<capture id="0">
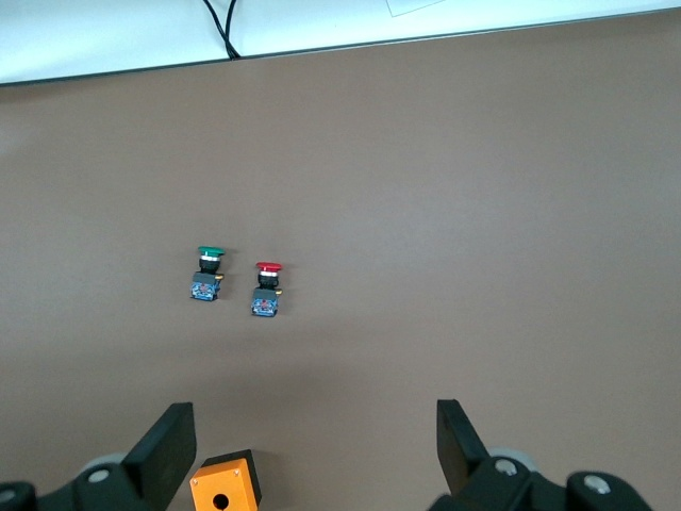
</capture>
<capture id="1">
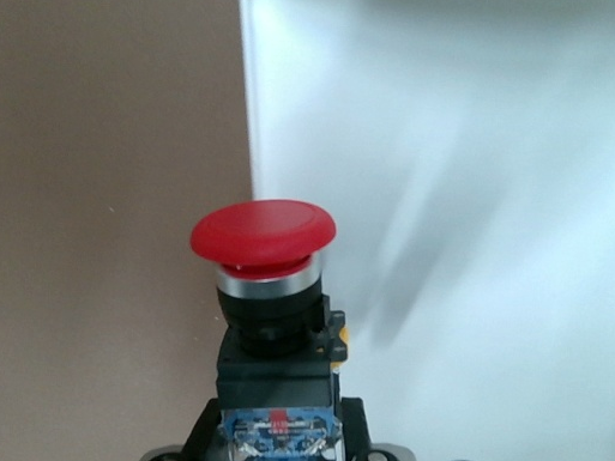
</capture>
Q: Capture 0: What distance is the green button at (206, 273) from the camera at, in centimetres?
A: 61.5
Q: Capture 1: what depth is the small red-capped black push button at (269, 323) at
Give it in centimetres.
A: 12.7
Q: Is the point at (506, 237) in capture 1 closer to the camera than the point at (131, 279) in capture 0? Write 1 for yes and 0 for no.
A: 1
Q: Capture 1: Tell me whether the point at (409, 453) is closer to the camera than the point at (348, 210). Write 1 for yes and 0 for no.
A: 1
